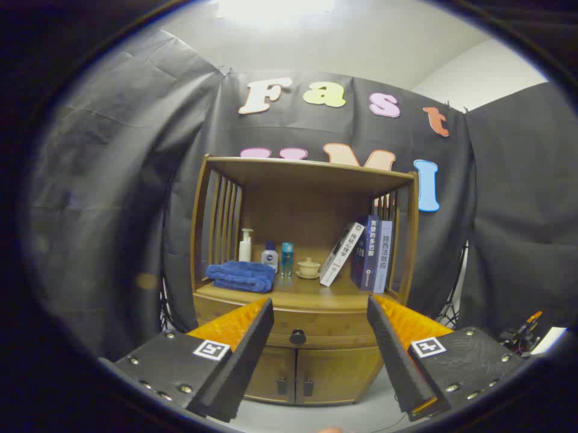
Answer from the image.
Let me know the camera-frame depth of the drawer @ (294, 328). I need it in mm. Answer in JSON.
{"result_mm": 395}

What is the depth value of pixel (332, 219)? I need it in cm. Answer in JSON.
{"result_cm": 77.9}

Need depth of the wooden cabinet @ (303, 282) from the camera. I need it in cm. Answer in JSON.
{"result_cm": 62.2}

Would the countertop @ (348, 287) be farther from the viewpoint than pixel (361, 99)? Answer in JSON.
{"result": false}

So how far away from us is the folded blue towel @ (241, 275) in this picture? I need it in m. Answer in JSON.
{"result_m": 0.492}

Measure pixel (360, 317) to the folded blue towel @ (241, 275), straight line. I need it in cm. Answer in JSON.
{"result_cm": 32.4}

